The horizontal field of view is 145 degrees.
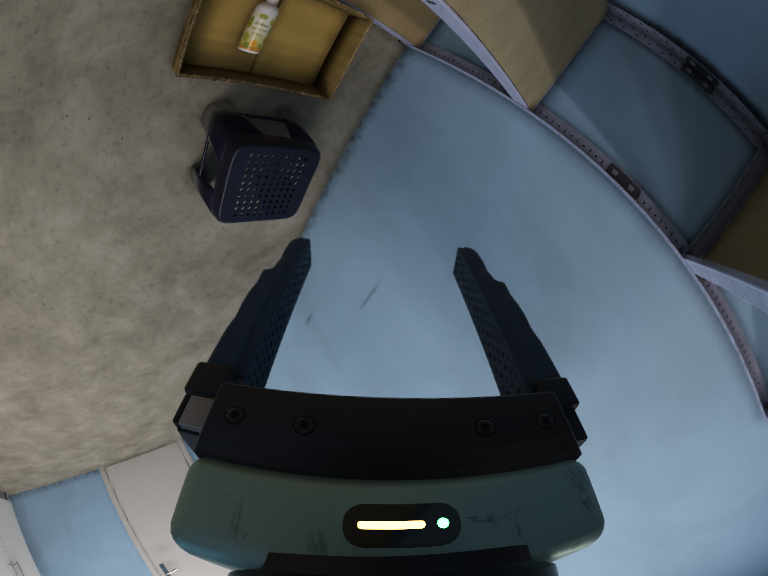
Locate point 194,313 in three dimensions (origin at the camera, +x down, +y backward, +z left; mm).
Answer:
(109, -1121, 810)

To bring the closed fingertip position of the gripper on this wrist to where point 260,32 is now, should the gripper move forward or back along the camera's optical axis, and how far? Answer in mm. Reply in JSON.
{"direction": "forward", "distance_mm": 283}

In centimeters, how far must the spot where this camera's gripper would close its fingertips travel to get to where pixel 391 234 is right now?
78.1

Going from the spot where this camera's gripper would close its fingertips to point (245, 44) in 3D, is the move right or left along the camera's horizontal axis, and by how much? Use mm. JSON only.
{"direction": "left", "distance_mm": 300}

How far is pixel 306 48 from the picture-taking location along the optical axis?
0.59 meters

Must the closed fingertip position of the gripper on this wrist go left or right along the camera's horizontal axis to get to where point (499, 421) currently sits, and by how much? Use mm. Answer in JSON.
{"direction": "right", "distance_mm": 25}

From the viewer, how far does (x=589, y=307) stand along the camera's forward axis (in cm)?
60.0

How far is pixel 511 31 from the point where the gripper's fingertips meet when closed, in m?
0.47

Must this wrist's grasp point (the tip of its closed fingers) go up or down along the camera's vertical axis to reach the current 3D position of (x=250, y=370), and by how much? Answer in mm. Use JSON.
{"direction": "down", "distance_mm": 42}

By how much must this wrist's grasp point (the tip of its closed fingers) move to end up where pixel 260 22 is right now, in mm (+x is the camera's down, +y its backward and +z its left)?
(-546, -263, 262)

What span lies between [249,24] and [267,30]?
45mm

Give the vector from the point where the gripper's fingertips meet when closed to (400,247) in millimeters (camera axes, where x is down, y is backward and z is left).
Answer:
(-106, -753, -51)

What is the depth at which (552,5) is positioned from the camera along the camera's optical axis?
0.31 m

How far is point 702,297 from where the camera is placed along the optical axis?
40.7cm

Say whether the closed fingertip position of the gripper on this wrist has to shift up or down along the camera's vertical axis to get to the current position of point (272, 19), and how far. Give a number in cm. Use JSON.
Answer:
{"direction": "up", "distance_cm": 56.1}

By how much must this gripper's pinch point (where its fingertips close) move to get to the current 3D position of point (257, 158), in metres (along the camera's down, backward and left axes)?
(-0.258, -0.401, 0.269)

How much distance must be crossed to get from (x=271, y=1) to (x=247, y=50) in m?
0.13

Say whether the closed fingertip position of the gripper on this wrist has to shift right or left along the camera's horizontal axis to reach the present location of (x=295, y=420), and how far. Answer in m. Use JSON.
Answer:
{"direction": "left", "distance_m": 0.018}

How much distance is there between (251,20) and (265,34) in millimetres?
49

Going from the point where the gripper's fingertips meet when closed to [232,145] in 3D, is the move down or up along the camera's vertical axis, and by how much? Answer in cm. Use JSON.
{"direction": "up", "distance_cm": 27.2}
